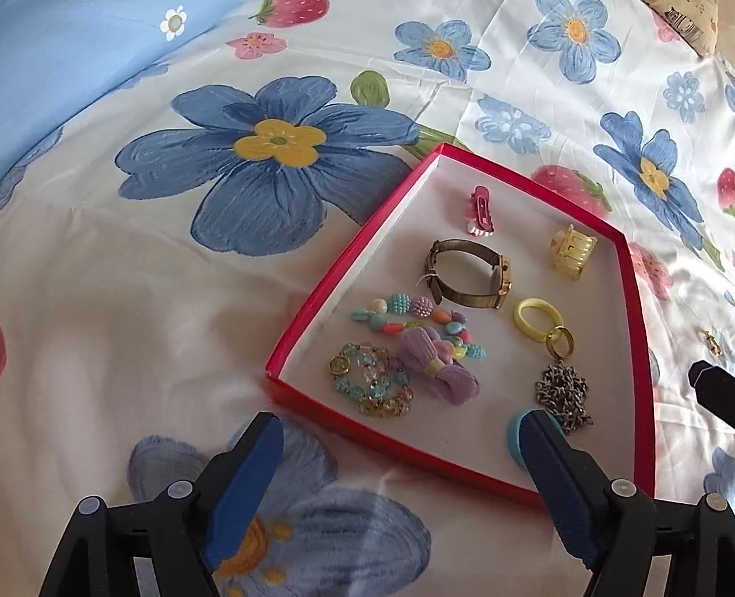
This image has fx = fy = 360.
> Could you check if the surface at (322, 218) is closer to the camera than 12 centimetres?
a) Yes
b) No
b
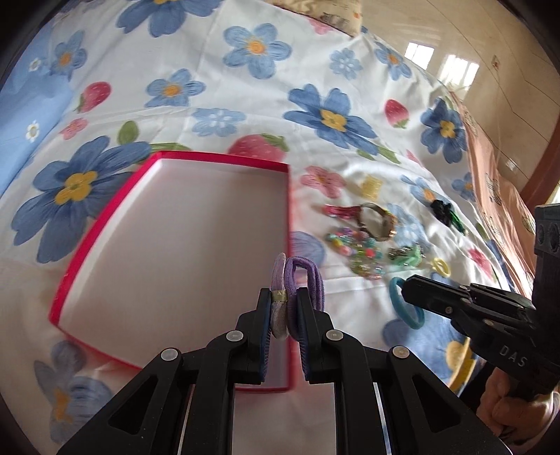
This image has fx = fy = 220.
> Could you check if the surface at (386, 190) is closer to the camera than 20 centimetres?
a) No
b) Yes
a
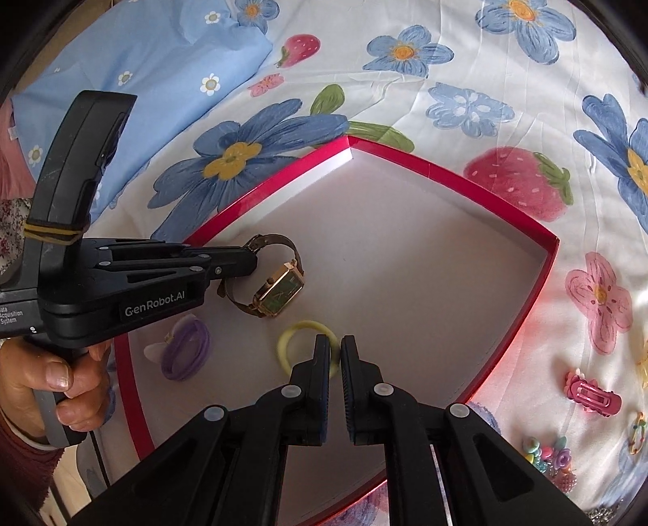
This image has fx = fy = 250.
> Could you check if the surface at (401, 90) is closer to the camera than 11 centimetres?
a) No
b) Yes
a
